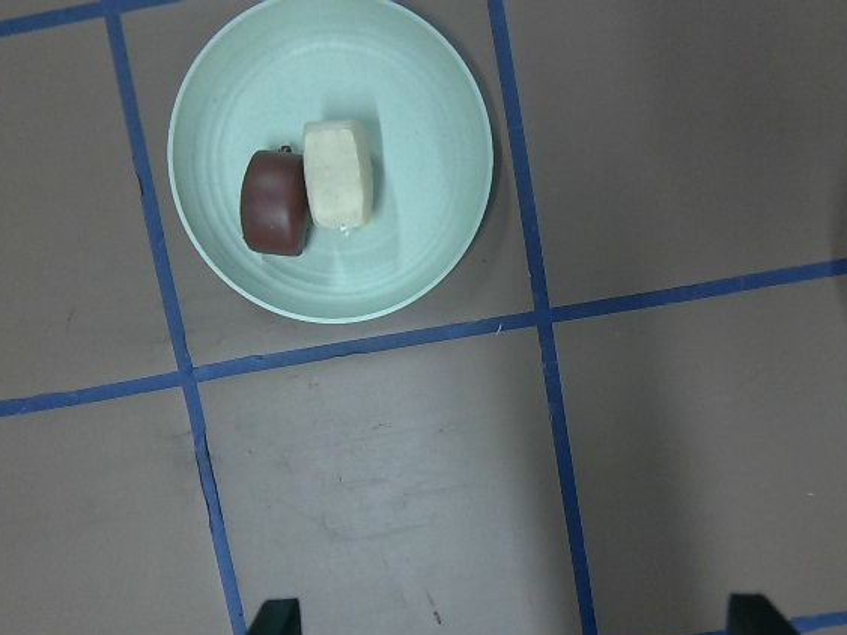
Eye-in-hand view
To avoid the pale green plate near 421,209, the gripper should sidestep right.
Which way the reddish-brown bun near 274,202 moves to reach the pale green plate near 421,209, left or right in the image: right.
The cream bun near 340,175 is offset from the reddish-brown bun near 274,202, in the camera's directions, by 4.0 cm right, 1.5 cm up and 0.5 cm back.
